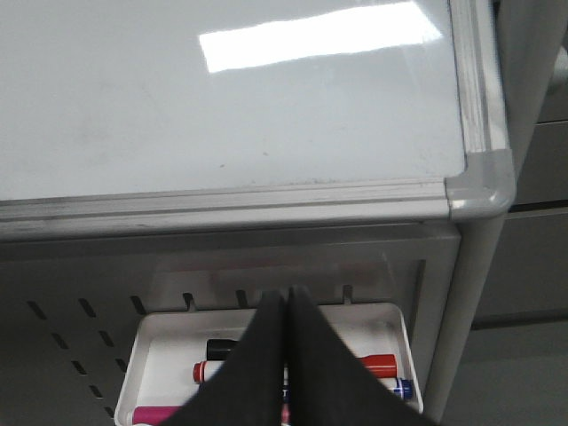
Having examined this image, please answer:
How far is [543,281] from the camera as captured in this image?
967 mm

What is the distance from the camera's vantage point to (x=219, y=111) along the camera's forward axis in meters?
0.22

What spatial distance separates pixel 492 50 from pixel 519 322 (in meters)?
1.05

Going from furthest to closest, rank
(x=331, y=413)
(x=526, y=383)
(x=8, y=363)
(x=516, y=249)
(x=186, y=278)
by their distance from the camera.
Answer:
1. (x=526, y=383)
2. (x=516, y=249)
3. (x=8, y=363)
4. (x=186, y=278)
5. (x=331, y=413)

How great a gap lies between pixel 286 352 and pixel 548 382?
46.96 inches

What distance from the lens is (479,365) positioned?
3.448 ft

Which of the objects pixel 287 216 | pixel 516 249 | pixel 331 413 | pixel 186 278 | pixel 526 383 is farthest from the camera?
pixel 526 383

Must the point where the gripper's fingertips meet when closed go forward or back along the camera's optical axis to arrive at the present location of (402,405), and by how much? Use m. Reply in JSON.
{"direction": "back", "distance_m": 0.053}

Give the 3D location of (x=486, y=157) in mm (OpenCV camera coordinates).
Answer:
(93, -22, 204)

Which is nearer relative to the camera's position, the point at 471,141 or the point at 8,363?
the point at 471,141

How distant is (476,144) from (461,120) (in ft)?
0.04

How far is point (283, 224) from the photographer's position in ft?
0.68

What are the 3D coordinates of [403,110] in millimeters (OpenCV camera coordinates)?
(57, -46, 214)

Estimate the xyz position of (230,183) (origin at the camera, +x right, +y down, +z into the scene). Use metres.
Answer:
(-0.028, -0.010, 0.213)

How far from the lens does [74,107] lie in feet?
0.73

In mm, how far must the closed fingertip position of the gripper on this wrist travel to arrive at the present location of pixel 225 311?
237

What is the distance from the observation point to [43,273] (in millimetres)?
295

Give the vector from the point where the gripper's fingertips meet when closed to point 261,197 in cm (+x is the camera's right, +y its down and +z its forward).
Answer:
(-1.3, -3.5, 9.2)

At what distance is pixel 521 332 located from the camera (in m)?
1.07

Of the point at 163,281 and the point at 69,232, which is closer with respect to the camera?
the point at 69,232

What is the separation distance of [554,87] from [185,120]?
0.583 ft

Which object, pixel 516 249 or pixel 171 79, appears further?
pixel 516 249

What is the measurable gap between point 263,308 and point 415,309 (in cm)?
24.9

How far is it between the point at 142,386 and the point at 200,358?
0.04m

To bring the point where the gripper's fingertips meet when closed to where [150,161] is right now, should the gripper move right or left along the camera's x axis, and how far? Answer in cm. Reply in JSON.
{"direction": "left", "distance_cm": 6.9}

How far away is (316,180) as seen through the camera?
0.21m

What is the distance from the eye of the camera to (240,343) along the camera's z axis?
85 mm
